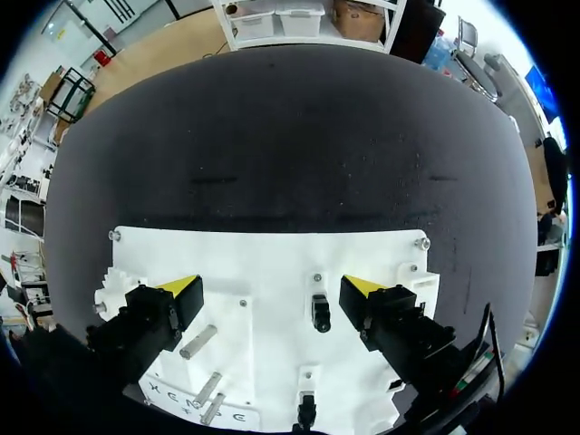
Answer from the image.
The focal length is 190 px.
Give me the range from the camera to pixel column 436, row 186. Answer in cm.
13.2 centimetres
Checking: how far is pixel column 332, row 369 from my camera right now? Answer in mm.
111 millimetres
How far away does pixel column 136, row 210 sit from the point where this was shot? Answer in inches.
6.0 inches
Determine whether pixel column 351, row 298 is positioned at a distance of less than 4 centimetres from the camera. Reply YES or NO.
NO
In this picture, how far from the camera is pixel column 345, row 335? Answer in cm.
11.5 centimetres
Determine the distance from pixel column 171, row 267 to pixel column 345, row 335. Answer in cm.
14.5 centimetres
